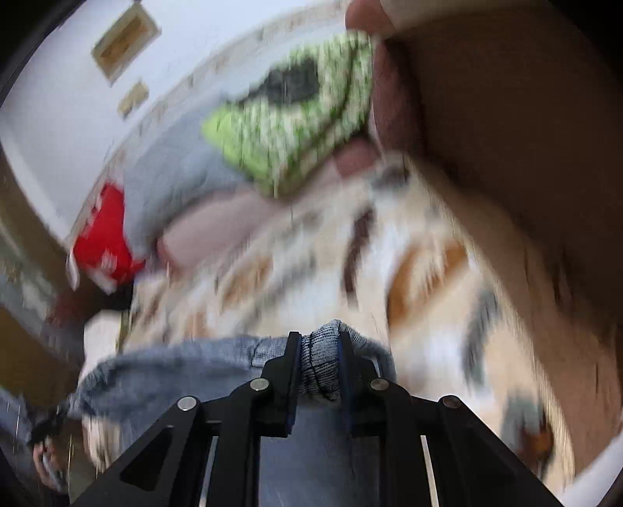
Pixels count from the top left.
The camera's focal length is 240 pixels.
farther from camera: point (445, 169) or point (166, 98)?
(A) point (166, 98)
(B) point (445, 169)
A

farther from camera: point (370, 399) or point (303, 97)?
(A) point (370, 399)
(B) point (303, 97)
B

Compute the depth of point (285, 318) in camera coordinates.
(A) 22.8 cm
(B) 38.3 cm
B

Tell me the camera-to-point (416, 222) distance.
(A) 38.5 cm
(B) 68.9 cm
A

